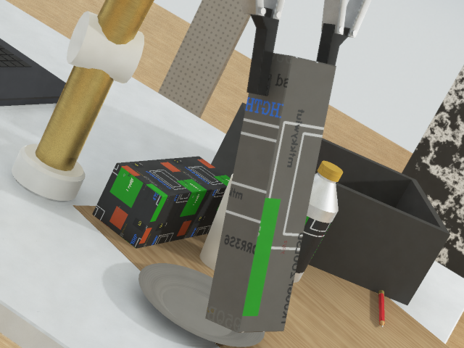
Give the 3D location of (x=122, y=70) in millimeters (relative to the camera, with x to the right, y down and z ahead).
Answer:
(-125, -118, 1204)

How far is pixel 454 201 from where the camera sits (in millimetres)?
4020

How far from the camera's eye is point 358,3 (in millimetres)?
773

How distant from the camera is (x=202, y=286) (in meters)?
1.20

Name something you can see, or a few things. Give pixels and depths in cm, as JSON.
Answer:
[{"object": "plate", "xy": [188, 302], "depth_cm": 116.3}]

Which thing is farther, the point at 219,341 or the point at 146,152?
the point at 146,152

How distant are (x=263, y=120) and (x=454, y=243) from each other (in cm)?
342.8

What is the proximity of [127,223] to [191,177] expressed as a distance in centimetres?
11.7

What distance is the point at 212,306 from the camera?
0.76m

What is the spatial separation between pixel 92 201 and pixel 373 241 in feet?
1.29

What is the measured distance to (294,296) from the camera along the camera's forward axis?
132.4cm

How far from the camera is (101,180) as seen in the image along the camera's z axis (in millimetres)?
1371

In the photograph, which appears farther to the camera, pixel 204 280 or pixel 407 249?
pixel 407 249

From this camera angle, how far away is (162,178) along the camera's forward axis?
1262mm

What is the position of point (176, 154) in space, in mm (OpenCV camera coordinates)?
(-84, -29, 1601)

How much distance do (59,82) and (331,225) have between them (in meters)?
0.49

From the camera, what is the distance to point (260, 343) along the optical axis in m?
1.17

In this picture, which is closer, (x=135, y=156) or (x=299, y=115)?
(x=299, y=115)
